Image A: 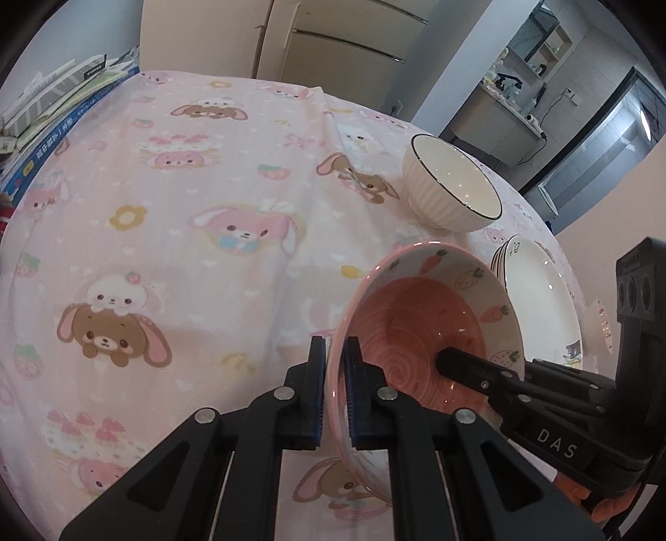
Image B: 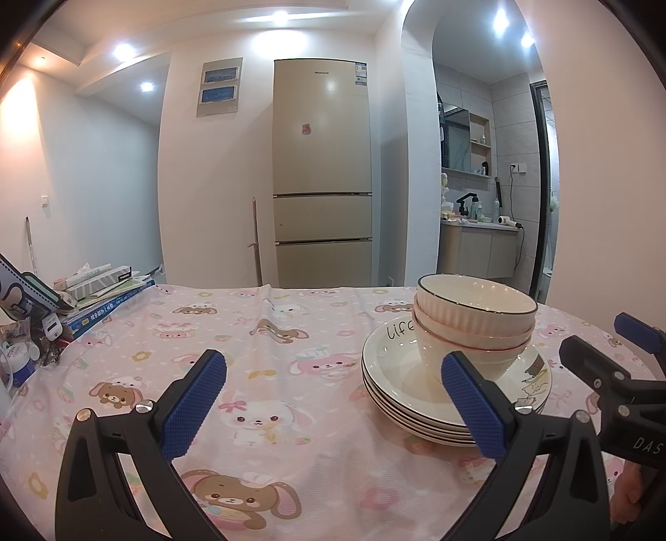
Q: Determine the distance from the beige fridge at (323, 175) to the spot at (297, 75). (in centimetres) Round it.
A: Approx. 61 centimetres.
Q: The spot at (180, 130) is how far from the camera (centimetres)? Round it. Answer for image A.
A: Approx. 20 centimetres.
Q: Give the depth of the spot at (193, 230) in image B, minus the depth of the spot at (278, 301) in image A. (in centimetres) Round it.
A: 145 centimetres.
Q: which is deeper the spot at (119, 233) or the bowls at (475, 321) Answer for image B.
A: The spot at (119, 233).
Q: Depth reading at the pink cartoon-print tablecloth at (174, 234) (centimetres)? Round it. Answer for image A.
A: Approx. 16 centimetres.
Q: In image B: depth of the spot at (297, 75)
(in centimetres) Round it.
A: Approx. 103 centimetres.
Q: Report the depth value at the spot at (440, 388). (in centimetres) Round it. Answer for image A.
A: Approx. 14 centimetres.
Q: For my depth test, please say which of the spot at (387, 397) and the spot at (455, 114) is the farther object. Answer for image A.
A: The spot at (455, 114).
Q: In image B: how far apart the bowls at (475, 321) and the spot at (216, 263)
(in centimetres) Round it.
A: Approx. 179 centimetres.
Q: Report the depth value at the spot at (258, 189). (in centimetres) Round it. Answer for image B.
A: Approx. 143 centimetres.
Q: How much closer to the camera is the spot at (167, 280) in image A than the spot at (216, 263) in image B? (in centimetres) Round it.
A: 155 centimetres.
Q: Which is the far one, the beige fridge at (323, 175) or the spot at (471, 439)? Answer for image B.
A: The beige fridge at (323, 175).
